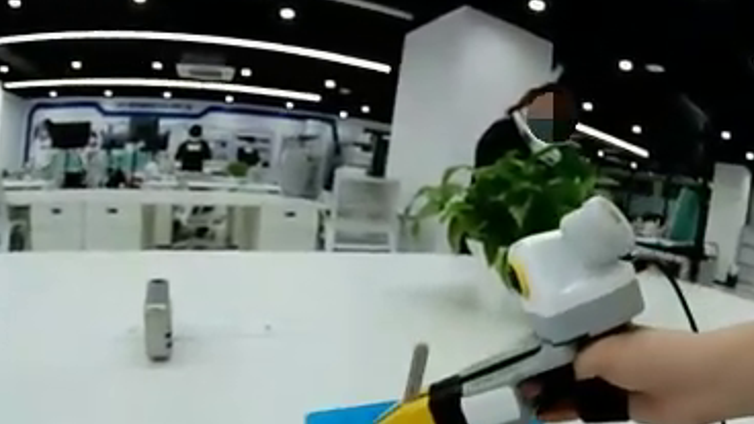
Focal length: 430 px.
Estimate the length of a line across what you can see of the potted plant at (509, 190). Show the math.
Physical span ≈ 27.5 cm
Endpoints: (455, 250), (551, 146)
Apparent span = √((551 − 455)² + (250 − 146)²) = 142 px
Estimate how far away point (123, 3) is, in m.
2.870
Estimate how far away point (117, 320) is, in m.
0.496
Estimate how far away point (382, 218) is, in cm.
292.1
